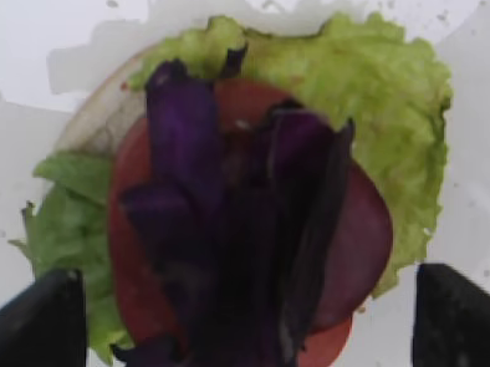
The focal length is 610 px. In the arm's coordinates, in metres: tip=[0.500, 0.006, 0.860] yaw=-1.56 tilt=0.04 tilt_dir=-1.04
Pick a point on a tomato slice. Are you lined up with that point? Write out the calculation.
Tomato slice: pixel (340, 259)
Spot straight below the gripper: (248, 276)
Offset right in the image ≈ 0.025 m
Offset up in the image ≈ -0.007 m, after correcting for the viewing angle (in raw pixels, the point is above the landing spot)
Image right, in the arm's axes = (cos(yaw), sin(yaw)) = (cos(-1.56), sin(-1.56)) = (0.011, -1.000)
Image up, in the arm's axes = (-sin(yaw), cos(yaw)) = (1.000, 0.011)
Move = offset right · image right + offset up · image up = 0.025 · (0.011, -1.000) + (-0.007) · (1.000, 0.011) = (-0.007, -0.025) m
Target = tip + move = (0.500, 0.006) + (-0.007, -0.025) = (0.493, -0.019) m
Distance to move = √((-0.007)² + (-0.025)²) = 0.026 m
Lined up (within 0.02 m)? 0.026 ≥ 0.02, so no
